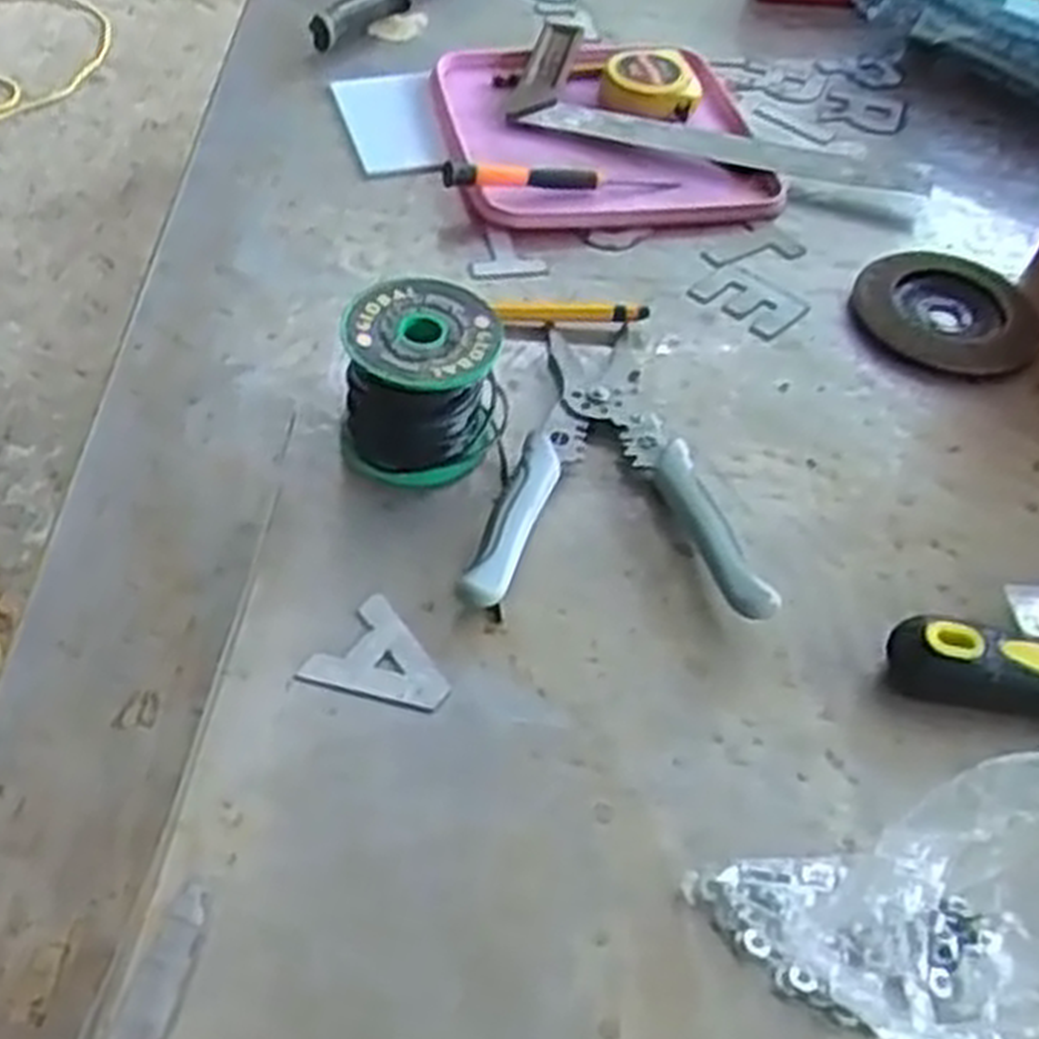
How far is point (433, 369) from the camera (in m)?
0.53
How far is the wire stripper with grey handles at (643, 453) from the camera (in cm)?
56.9
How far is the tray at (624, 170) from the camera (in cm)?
75.7
